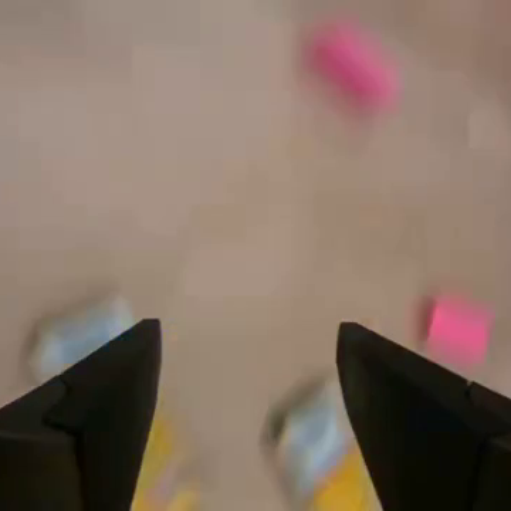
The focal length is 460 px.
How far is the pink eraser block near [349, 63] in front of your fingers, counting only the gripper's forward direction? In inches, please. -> 6.6
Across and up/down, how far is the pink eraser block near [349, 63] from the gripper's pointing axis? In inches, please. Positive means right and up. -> [2.6, 2.8]
